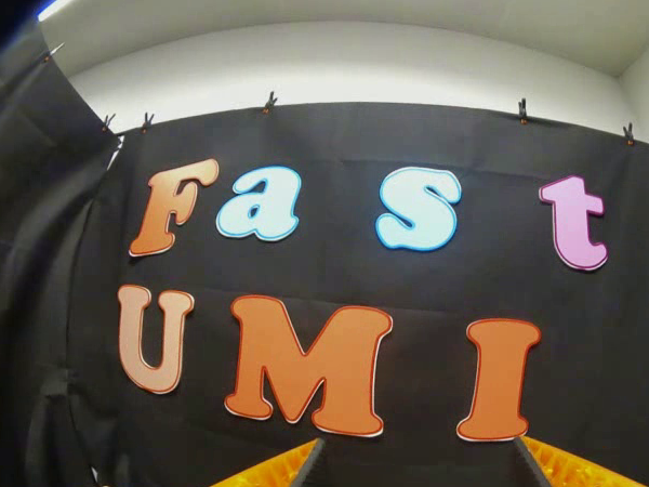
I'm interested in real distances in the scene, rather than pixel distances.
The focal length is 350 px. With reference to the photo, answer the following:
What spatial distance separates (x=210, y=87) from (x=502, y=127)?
1.828 metres

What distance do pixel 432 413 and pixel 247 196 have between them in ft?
2.435

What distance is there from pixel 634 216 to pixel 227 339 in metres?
1.083

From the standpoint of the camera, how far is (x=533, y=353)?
59.7 cm

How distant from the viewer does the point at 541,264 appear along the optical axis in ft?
2.181

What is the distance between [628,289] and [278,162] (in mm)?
962

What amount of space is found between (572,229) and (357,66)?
1806 millimetres

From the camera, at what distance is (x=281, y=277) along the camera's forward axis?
0.803 meters

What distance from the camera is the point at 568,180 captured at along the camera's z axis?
731 mm

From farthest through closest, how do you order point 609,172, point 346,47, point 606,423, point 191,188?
point 346,47 → point 191,188 → point 609,172 → point 606,423

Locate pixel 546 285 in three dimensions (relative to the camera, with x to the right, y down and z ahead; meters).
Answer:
(0.469, 0.091, 0.645)

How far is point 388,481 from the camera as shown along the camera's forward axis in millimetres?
573

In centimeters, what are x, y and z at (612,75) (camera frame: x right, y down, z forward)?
(208.8, -173.8, 185.0)

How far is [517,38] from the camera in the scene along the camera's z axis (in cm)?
198.3

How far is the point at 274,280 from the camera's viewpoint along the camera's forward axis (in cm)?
80.6

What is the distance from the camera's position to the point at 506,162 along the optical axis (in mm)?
795

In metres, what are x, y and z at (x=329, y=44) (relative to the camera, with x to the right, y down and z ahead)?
(-0.082, -1.541, 2.059)

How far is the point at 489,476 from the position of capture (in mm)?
521

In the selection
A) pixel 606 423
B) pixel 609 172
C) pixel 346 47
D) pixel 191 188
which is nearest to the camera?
pixel 606 423

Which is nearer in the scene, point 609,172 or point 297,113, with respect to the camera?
point 609,172

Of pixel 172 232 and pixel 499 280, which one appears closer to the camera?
pixel 499 280

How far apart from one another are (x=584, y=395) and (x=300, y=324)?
2.129ft
